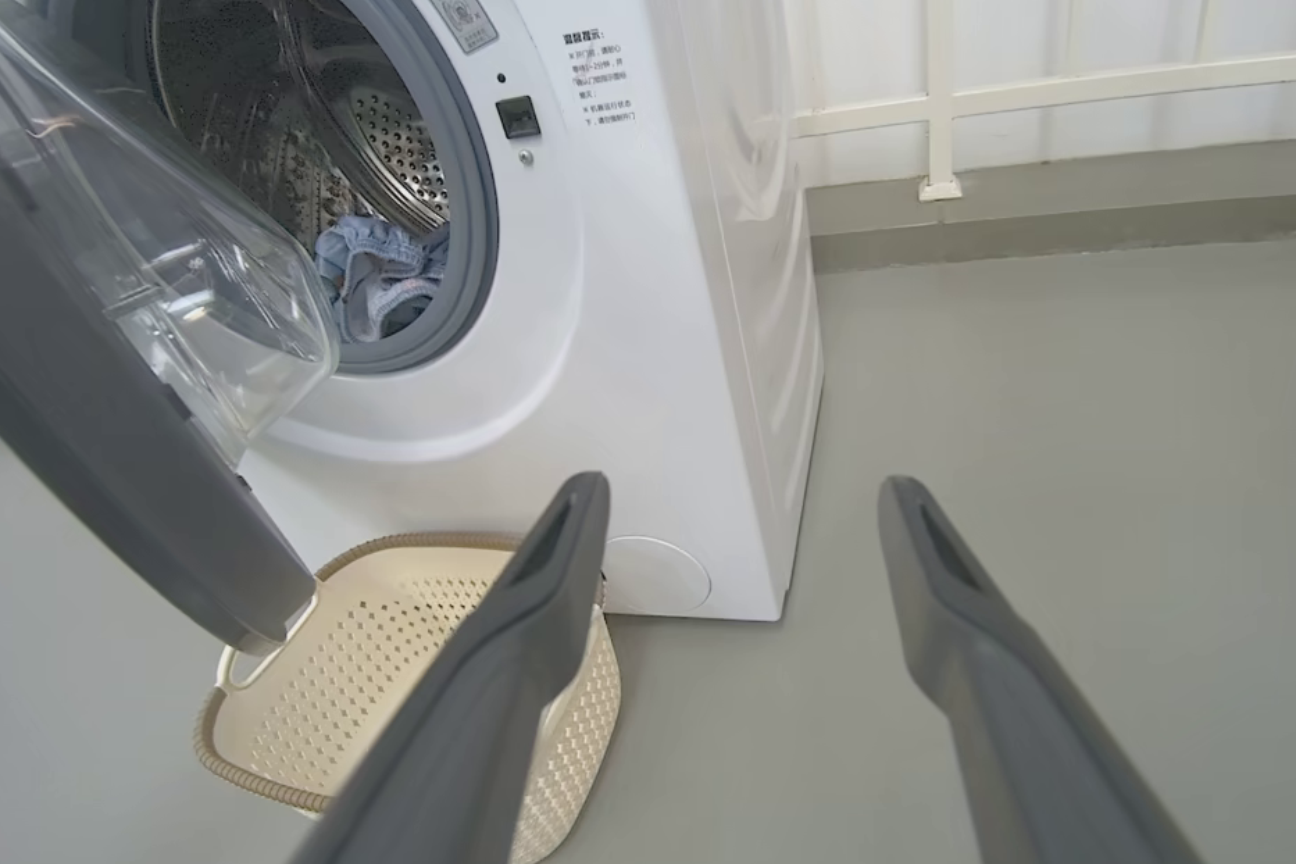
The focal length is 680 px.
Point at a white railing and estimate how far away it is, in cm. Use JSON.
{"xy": [1207, 68], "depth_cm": 96.8}
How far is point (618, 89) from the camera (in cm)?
35.2
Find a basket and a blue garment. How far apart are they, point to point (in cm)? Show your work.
Basket: at (288, 728), depth ≈ 53.5 cm
Blue garment: at (381, 267), depth ≈ 51.1 cm
Offset in the image plane ≈ 37.9 cm
Depth offset = 53.5 − 51.1 = 2.4 cm
Distance = √(offset in the image plane² + depth offset²) = √(37.9² + 2.4²) = 38.0 cm
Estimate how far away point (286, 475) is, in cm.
59.6
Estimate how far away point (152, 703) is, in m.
0.652
